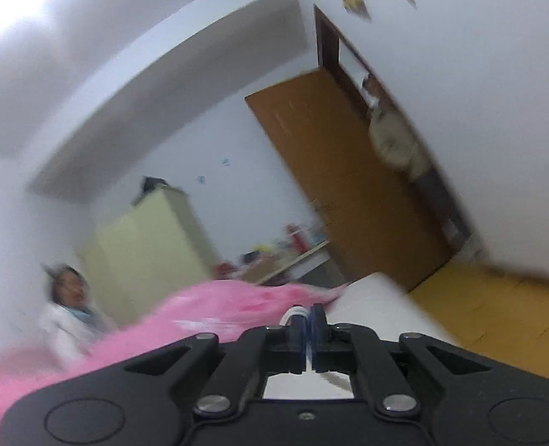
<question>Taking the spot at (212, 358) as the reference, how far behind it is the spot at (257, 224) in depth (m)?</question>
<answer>2.48 meters</answer>
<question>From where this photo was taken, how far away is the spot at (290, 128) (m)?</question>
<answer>2.58 meters</answer>
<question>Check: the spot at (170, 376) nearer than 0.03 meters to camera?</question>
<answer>no</answer>
